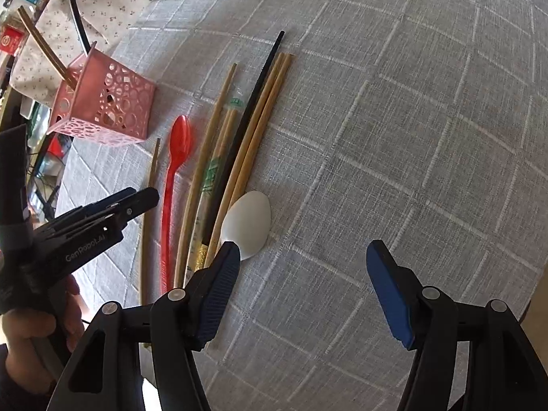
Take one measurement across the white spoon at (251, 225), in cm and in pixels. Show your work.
Actual size ~ 3.7 cm
Edge pixels: (230, 207), (267, 239)
Size in pixels = sqrt((267 - 230)**2 + (239 - 207)**2) = 49 px
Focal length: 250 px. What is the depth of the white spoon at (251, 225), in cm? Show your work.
Depth = focal length * actual size / size in pixels = 250 * 3.7 / 49 = 18.9 cm
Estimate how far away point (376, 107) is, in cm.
17.3
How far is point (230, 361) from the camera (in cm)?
17.5
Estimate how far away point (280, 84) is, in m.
0.19
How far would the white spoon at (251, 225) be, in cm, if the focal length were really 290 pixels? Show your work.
Depth = focal length * actual size / size in pixels = 290 * 3.7 / 49 = 21.9 cm
